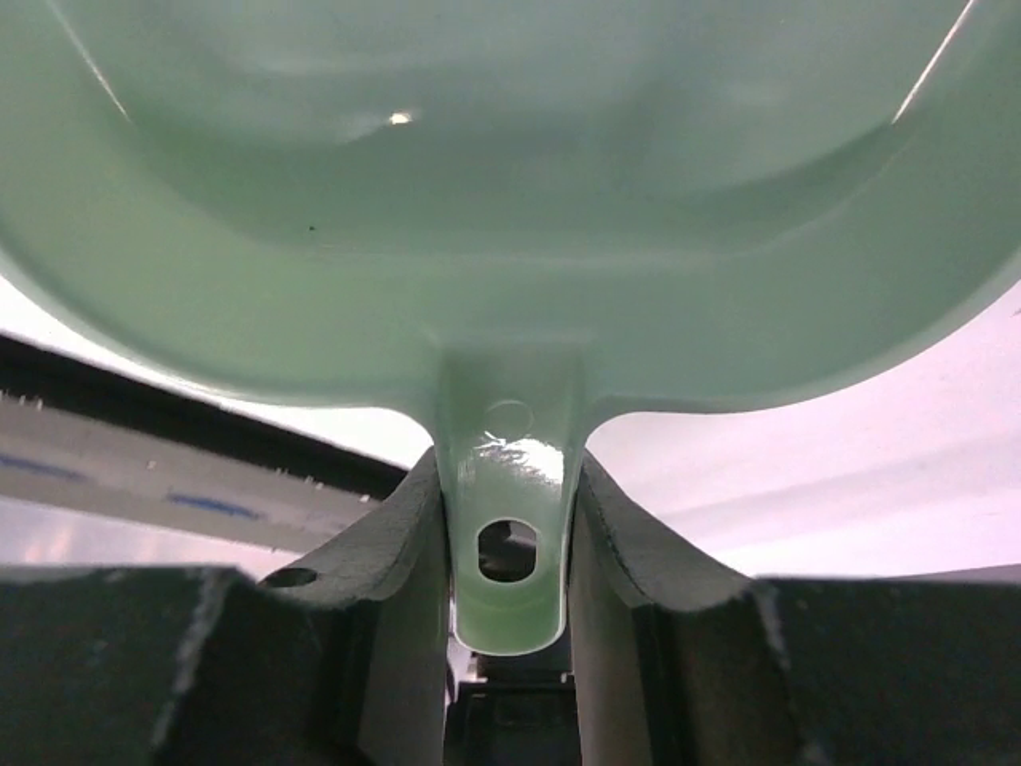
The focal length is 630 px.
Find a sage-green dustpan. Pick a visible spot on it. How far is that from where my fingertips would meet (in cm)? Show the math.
Where the fingertips would meet: pixel (512, 458), depth ≈ 14.9 cm
Sage-green dustpan: pixel (516, 224), depth ≈ 11.7 cm
Forward = object depth - fingertip depth = 11.7 - 14.9 = -3.2 cm
Right of the fingertips ≈ 0.1 cm
Down from the fingertips ≈ -4.7 cm
Straight-line distance = √(forward² + right² + down²) = √((-3.2)² + 0.1² + (-4.7)²) = 5.7 cm
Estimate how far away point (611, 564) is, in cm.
8.0
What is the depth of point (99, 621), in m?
0.03
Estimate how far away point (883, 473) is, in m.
0.27
